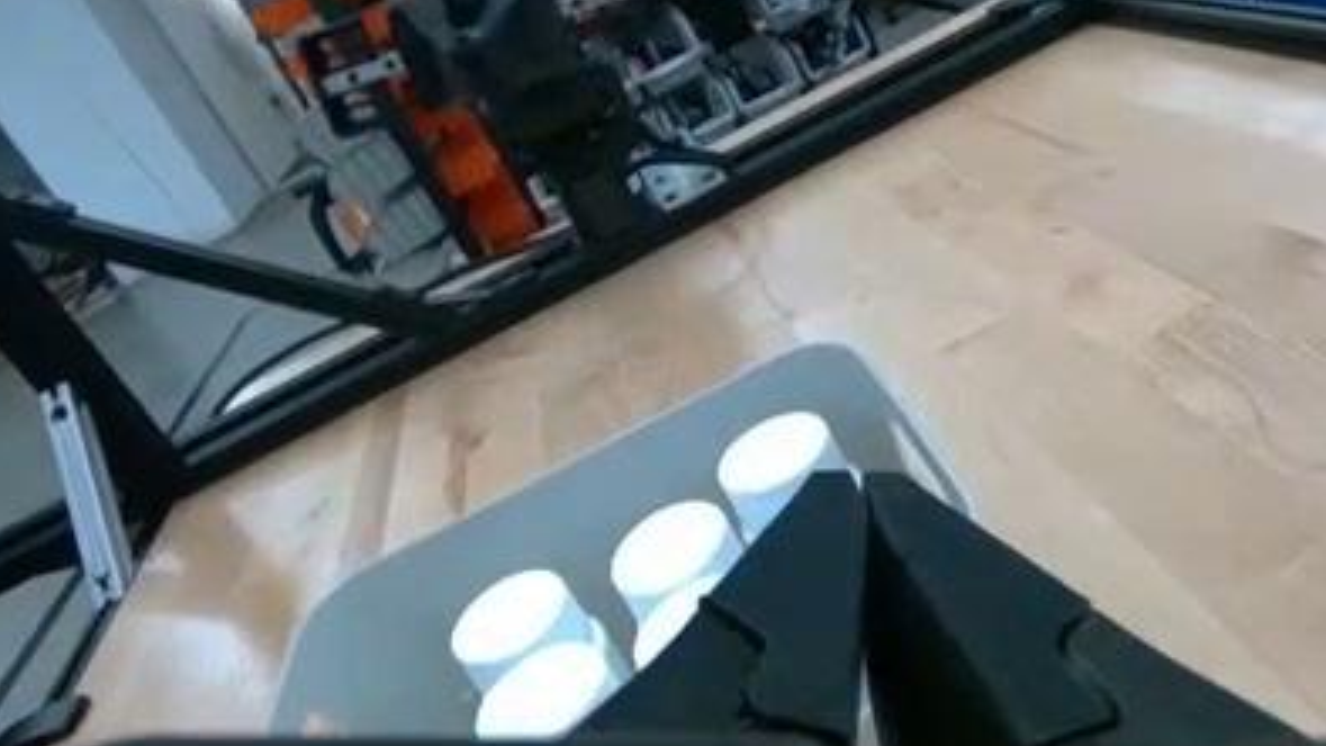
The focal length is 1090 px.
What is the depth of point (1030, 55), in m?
0.770
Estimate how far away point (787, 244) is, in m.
0.665
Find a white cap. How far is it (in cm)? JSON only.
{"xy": [683, 541], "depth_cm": 29.7}
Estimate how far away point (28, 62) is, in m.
4.903
